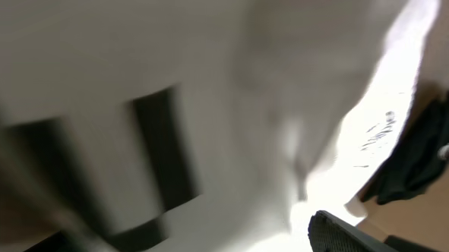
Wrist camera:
**Question:** left or right of the gripper, the black cloth at (412, 167)?
(1) left (2) right
**Answer:** (2) right

**Question:** How far ahead of your fingertips is the black cloth at (412, 167), counting only the way the gripper faces?
(1) 249 millimeters (2) 514 millimeters
**Answer:** (1) 249 millimeters

